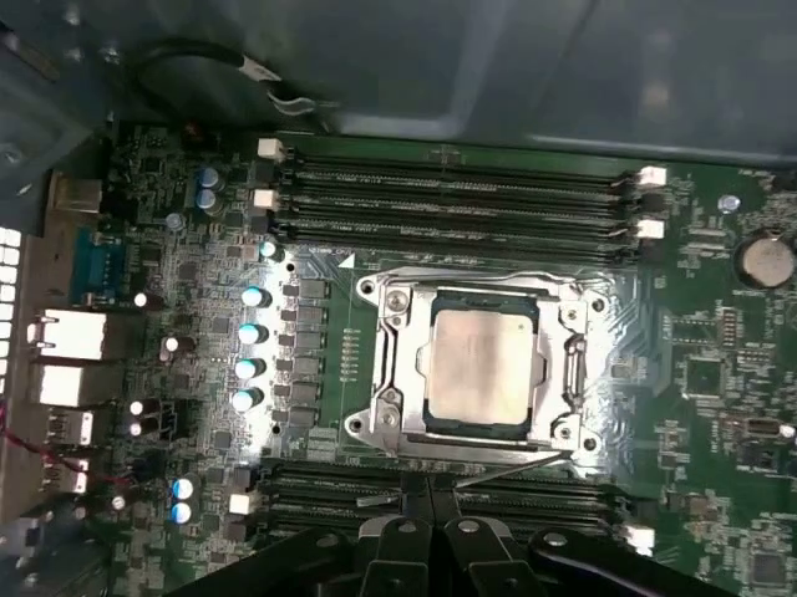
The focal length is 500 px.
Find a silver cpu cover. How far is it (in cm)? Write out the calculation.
Position in the image: (480, 366)
Edge pixels: (375, 359), (585, 372)
Apparent size = √((585 − 375)² + (372 − 359)²) = 210 px
Physical size ≈ 8.3 cm
Depth = focal length × physical size / apparent size = 500 × 8.3 / 210 = 19.8 cm
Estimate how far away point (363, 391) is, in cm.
19.9
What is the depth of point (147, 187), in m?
0.205
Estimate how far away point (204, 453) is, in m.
0.198
